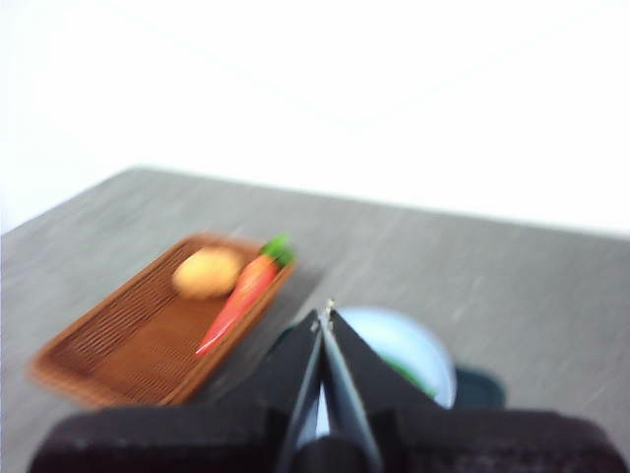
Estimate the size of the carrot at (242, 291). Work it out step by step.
Physical span ≈ 15.4 cm
Endpoints: (203, 337), (284, 245)
Apparent span = √((284 - 203)² + (337 - 245)²) = 123 px
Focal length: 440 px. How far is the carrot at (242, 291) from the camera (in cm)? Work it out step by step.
Distance from the camera = focal length · physical span / apparent span = 440 · 15.4 / 123 = 55.1 cm
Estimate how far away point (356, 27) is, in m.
0.696
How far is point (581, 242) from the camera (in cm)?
69.4
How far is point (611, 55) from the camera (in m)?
0.589
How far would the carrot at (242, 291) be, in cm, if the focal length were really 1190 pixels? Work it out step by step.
Distance from the camera = focal length · physical span / apparent span = 1190 · 15.4 / 123 = 149.0 cm
